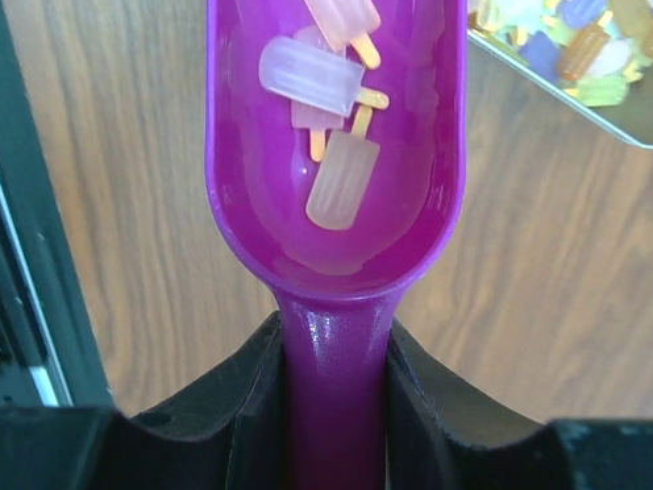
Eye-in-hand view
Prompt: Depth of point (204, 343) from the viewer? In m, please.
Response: 0.363 m

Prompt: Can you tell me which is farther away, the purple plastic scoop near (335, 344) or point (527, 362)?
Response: point (527, 362)

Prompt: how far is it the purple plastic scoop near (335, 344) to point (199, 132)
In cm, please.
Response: 19.2 cm

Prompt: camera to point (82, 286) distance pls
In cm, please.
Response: 32.3 cm

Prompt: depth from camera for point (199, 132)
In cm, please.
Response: 27.2 cm

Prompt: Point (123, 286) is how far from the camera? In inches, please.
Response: 12.8 in

